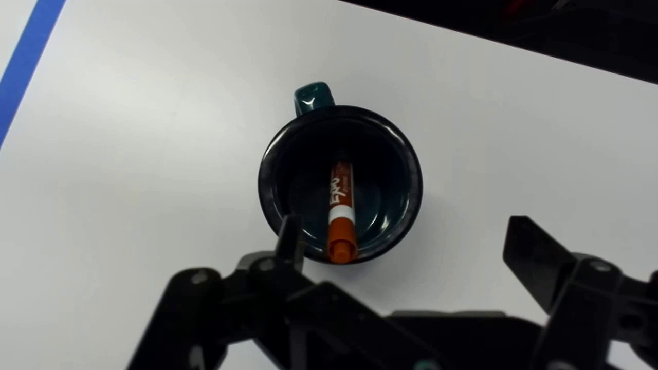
which is deeper the spot at (544, 295) or the spot at (84, 114)
Return JSON.
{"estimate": "spot at (84, 114)"}
In the actual world, the spot at (544, 295) is how far from the spot at (69, 269)? In centimeters, please. Return JSON.
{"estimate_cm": 33.8}
Estimate the camera's range to the spot at (69, 269). In centimeters, please. Return JSON.
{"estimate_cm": 30.7}
camera to the spot at (84, 311) distance pls
In centimeters, please. Return JSON.
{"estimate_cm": 30.2}
